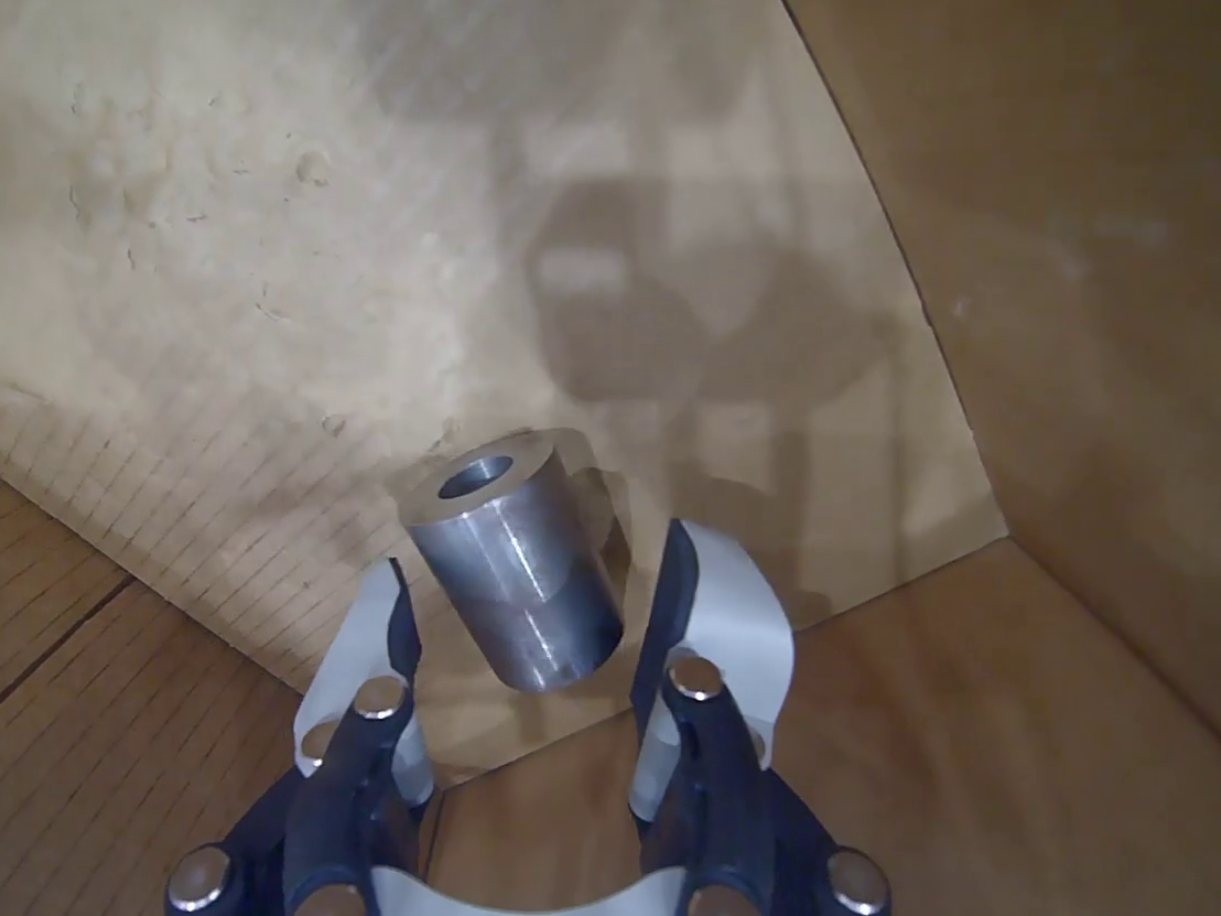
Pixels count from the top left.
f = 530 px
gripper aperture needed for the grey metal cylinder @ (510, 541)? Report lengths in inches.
1.3 inches wide.
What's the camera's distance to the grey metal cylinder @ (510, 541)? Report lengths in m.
Roughly 0.107 metres.
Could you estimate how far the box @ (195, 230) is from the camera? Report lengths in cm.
It's roughly 11.0 centimetres from the lens.
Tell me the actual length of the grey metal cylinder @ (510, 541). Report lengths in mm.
around 59 millimetres
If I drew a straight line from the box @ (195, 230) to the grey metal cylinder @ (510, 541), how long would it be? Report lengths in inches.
Around 3.8 inches, point to point.
